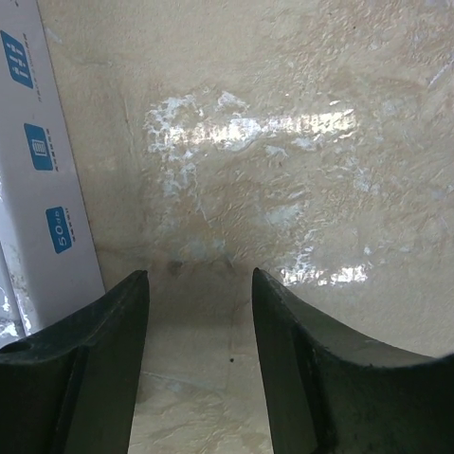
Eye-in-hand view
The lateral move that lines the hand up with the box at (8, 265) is 5 cm to the left.
